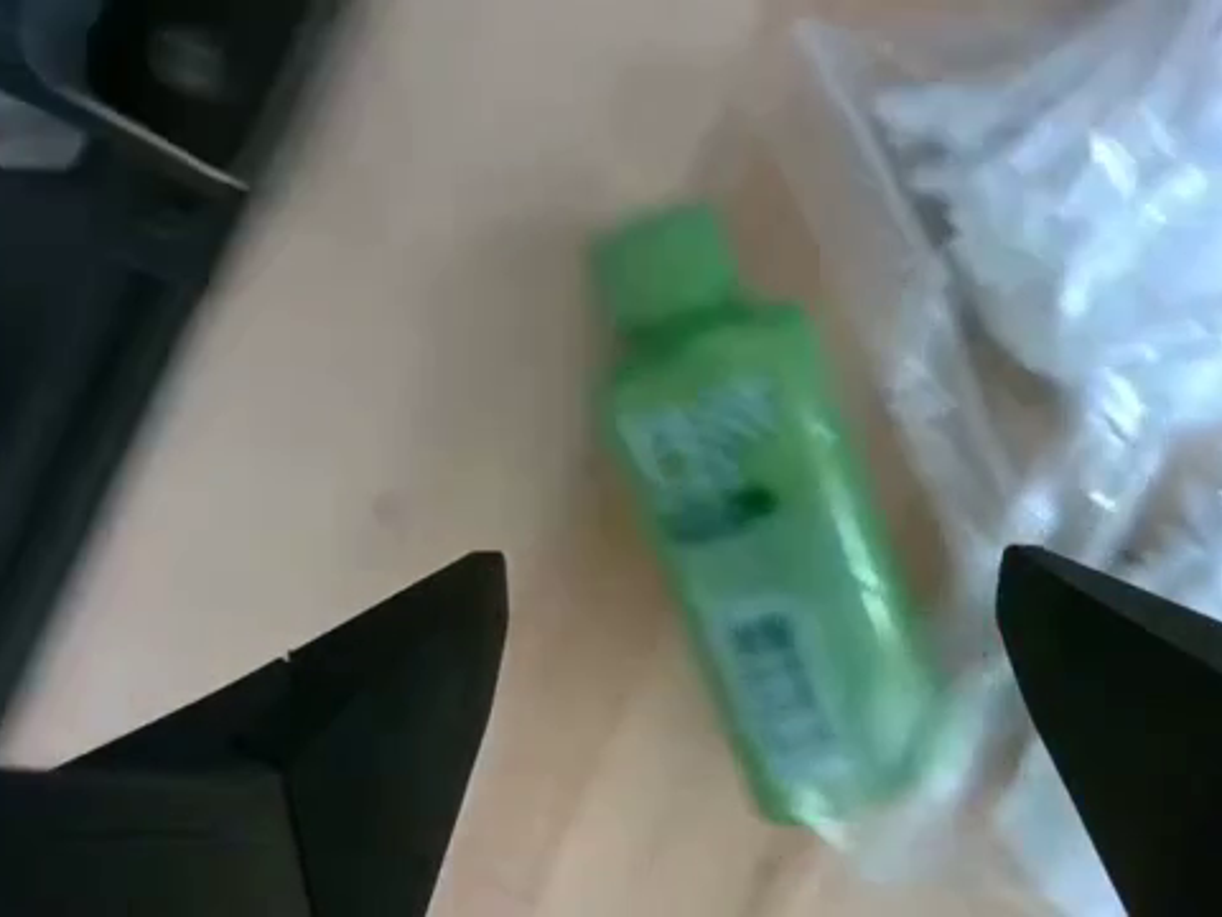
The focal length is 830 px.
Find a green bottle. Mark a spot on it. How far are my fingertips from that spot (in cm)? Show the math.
Where the fingertips would meet: pixel (772, 597), depth ≈ 10.9 cm
Green bottle: pixel (759, 551), depth ≈ 12.4 cm
Ahead = object depth − fingertip depth = 12.4 − 10.9 = 1.5 cm
Right of the fingertips ≈ 0.0 cm
Down from the fingertips ≈ -0.4 cm
Total distance = √(ahead² + right² + down²) = √(1.5² + 0.0² + (-0.4)²) = 1.6 cm
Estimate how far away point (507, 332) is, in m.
0.147
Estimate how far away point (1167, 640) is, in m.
0.077
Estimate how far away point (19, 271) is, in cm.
13.9
